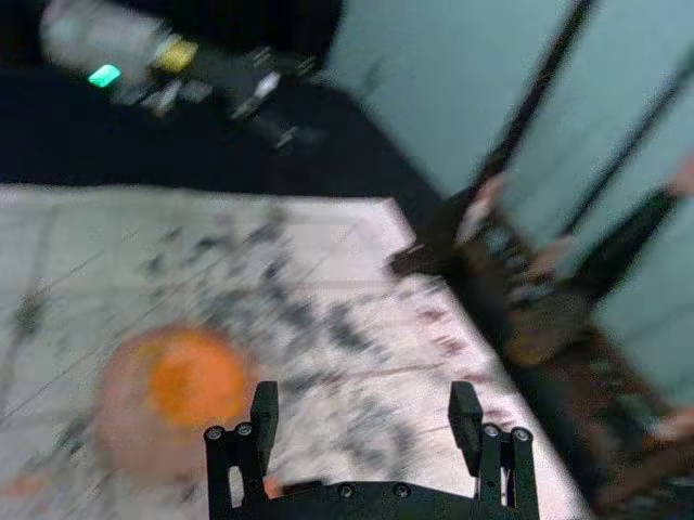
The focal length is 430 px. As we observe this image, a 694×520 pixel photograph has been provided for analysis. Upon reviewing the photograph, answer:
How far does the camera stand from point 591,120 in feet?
1.331

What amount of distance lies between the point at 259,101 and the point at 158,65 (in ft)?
0.280

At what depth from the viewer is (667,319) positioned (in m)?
0.345

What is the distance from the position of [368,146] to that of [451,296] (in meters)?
0.321

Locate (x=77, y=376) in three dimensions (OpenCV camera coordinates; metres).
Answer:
(-0.168, 0.073, 0.266)

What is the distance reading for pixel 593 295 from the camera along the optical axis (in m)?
0.252

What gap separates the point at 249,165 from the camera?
1.702 feet

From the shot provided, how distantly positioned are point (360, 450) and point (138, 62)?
33.8 centimetres

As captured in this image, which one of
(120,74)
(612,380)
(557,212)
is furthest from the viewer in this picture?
(557,212)

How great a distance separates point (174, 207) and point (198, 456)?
0.842 feet

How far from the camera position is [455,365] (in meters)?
0.354

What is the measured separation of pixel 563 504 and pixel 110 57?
0.466 meters

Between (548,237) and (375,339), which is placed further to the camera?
(548,237)

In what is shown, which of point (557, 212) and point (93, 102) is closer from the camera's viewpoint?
point (557, 212)

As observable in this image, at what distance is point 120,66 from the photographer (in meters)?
0.340

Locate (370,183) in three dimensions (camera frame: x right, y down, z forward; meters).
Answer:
(0.035, -0.102, 0.565)

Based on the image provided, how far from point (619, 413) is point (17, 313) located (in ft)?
1.460

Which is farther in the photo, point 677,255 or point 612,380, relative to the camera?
point 677,255

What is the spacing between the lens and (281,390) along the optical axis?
297mm

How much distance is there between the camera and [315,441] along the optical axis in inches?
10.81

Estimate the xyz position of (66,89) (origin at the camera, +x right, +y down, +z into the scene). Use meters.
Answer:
(-0.358, -0.221, 0.546)

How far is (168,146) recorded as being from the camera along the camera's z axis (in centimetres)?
50.0

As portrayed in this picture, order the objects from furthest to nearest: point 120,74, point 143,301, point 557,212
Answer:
point 557,212 > point 120,74 > point 143,301
